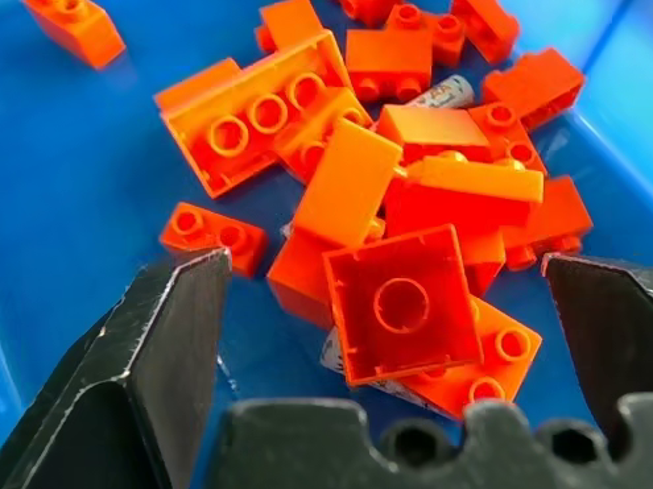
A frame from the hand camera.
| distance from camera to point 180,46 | 8 inches. |
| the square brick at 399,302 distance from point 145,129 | 5 inches. |
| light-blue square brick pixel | No light-blue square brick in view. |
